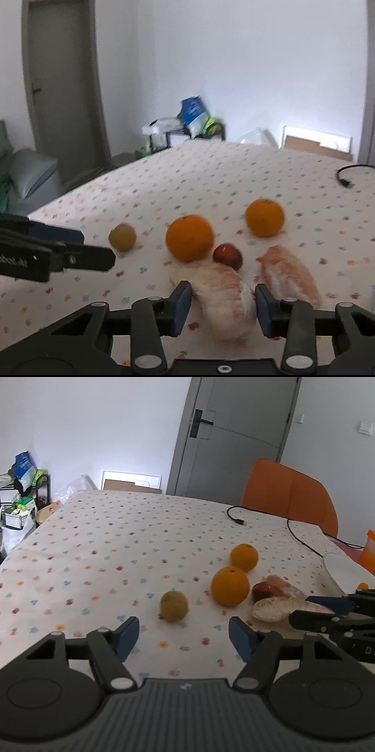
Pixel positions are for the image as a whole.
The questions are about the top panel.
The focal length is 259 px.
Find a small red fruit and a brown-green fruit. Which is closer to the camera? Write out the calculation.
Small red fruit: at (228, 256), depth ~ 20.2 cm
Brown-green fruit: at (122, 236), depth ~ 23.3 cm
Comparison: 20.2 < 23.3
Closer to the camera: small red fruit
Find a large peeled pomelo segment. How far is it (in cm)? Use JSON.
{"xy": [224, 295], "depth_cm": 12.6}
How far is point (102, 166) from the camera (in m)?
2.541
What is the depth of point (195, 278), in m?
0.144
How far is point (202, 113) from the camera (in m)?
1.813
